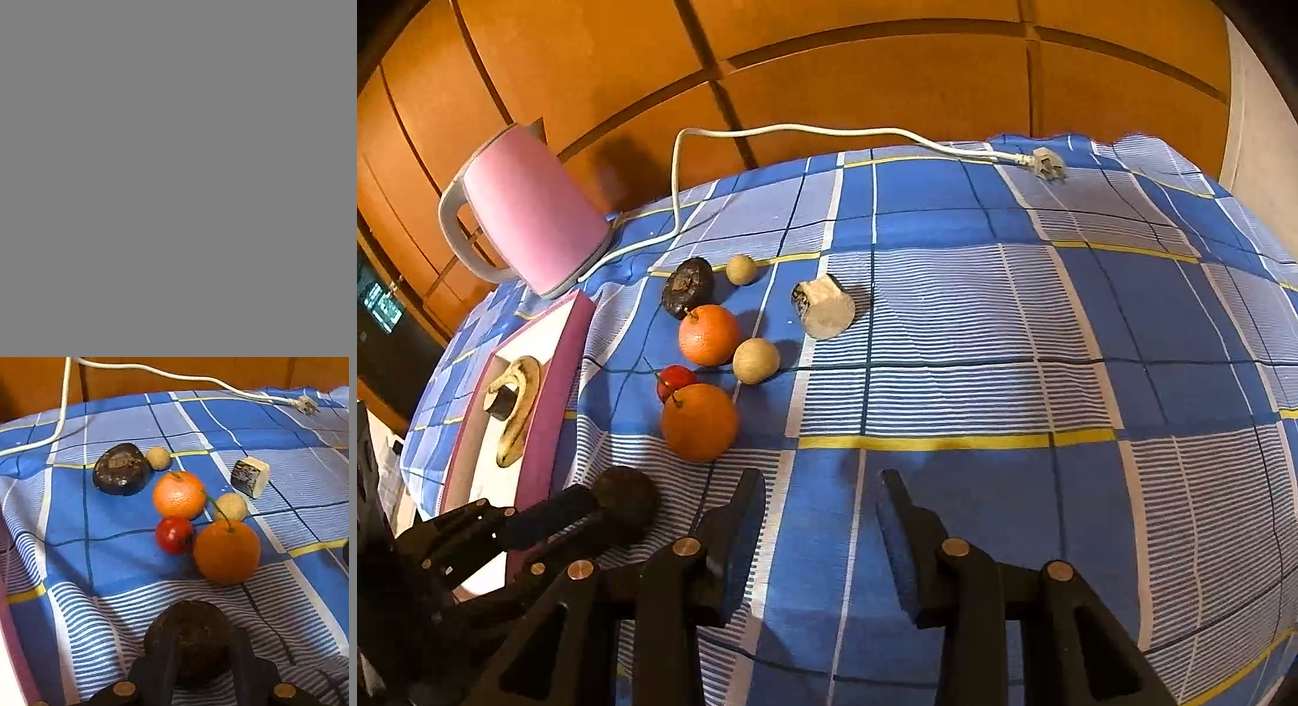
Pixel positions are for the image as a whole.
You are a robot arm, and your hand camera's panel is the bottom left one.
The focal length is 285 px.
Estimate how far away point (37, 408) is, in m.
0.364
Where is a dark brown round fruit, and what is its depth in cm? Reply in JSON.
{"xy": [192, 636], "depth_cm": 12.4}
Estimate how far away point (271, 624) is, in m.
0.160
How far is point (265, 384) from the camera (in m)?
0.470
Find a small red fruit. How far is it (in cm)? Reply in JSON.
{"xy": [175, 535], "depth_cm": 17.8}
